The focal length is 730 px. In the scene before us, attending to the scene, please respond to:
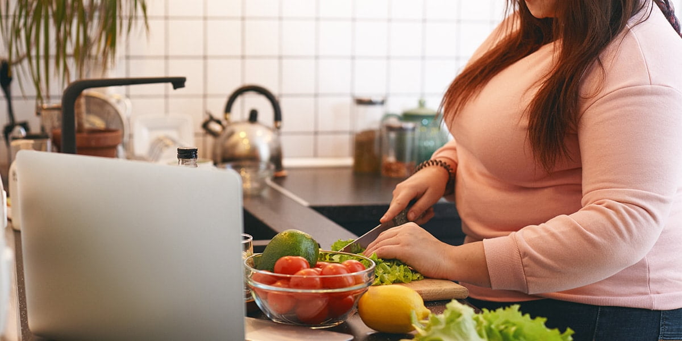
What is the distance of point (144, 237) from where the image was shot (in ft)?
2.30

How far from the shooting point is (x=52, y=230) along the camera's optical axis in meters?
0.77

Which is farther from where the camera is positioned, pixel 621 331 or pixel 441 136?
pixel 441 136

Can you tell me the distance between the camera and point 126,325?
75 cm

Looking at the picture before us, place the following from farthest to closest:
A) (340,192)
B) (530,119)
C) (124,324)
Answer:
(340,192) → (530,119) → (124,324)

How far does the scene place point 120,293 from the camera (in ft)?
2.41

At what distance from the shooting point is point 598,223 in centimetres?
93

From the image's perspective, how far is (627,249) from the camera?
946mm

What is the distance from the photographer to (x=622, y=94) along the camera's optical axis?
3.08ft

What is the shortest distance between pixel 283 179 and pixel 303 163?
0.24 m

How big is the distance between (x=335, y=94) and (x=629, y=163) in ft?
5.67

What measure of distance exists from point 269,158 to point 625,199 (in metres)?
1.52

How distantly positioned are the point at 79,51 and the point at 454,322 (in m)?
1.60

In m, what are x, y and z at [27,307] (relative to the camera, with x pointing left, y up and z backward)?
(0.36, -0.16, -0.84)

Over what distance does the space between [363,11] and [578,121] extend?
1.65 metres

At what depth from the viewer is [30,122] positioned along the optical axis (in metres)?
2.38

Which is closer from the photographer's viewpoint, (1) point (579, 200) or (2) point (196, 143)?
(1) point (579, 200)

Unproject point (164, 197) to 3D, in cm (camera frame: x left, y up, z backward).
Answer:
(17, -3, -68)

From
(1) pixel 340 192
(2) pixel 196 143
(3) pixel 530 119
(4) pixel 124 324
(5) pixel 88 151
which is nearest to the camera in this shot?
(4) pixel 124 324

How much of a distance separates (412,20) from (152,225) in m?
2.05

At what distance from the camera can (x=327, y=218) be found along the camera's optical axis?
179 cm

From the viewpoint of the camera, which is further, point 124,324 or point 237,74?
point 237,74

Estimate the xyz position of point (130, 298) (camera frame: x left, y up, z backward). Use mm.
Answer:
(211, -128, -729)
